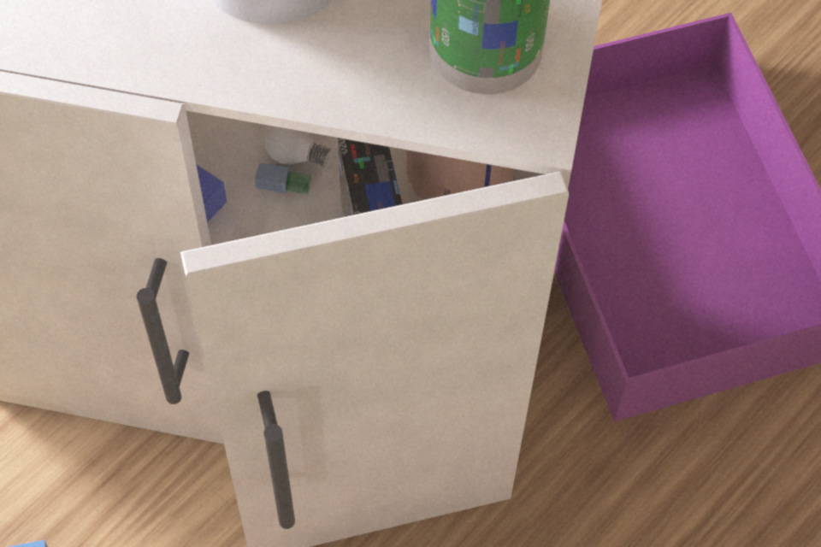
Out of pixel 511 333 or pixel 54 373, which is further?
pixel 54 373

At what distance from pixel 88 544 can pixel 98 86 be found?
1.513 feet

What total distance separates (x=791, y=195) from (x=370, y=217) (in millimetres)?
606

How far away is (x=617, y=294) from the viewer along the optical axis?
1.30 metres

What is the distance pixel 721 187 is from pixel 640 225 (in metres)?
0.08

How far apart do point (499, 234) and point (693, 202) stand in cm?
53.4

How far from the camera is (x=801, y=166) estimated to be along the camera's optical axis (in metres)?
1.29

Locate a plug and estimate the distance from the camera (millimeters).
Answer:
[281, 179], 1071 millimeters

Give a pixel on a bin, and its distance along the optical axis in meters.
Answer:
(688, 222), 1.335 meters

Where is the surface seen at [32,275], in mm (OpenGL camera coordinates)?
(-246, -1, -1041)

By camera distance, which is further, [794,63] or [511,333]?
[794,63]

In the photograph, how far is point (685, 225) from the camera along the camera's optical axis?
1.33m

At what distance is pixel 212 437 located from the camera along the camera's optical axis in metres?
1.23

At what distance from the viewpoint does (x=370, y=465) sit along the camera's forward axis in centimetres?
108.5

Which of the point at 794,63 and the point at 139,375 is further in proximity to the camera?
the point at 794,63

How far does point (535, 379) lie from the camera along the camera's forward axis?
1.27 meters

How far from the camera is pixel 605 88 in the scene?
139.2cm

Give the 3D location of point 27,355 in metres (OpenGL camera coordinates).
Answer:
(-0.277, -0.060, -1.160)

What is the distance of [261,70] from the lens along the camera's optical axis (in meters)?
0.86
